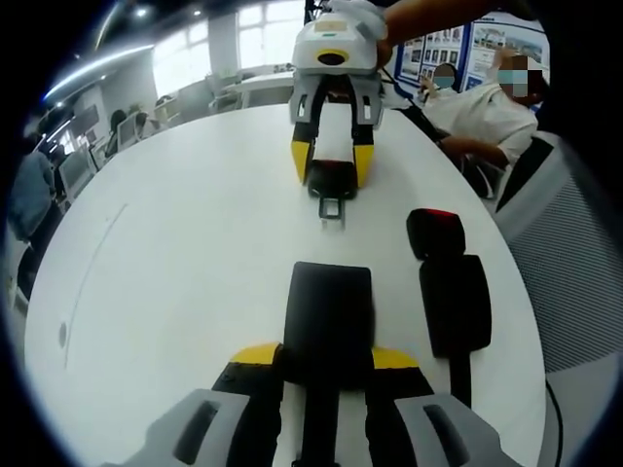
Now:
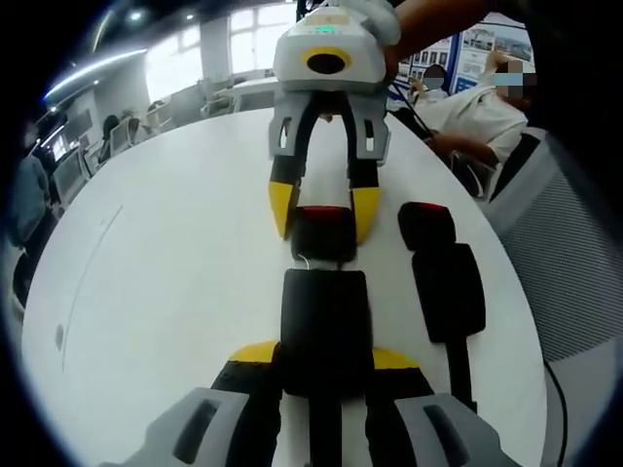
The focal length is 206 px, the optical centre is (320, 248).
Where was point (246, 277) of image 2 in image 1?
[250, 283]
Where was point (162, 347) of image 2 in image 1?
[164, 351]
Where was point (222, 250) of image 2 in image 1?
[226, 253]
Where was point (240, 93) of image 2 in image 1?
[249, 89]
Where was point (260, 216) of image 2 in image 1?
[265, 218]
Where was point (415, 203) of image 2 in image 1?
[425, 210]
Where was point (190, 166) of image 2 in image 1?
[195, 164]
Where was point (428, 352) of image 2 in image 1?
[431, 365]
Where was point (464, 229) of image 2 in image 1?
[474, 236]
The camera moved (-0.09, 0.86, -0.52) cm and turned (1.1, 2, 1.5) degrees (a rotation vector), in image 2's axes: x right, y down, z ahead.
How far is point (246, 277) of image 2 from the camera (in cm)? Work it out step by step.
Match in image 1: (250, 283)
Lens distortion: small
Corrected for the turn = (250, 283) rotated by (-1.1, -2, -1.5) degrees = (243, 289)
Shift in y = 289 − 277 = 12 px
Pixels from centre = 289 − 248 = 41 px
Depth = (focal length × move down − pixels from centre × move ahead) ÷ shift = (206 × 0.86 − 41 × (-0.52)) ÷ 12 = (177.16 − (-21.32)) ÷ 12 = 198.48 ÷ 12 = 16.5 cm
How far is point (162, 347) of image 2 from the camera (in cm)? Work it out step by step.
Match in image 1: (164, 351)
Lens distortion: too large to triangulate
Estimated depth ≈ 11.1 cm
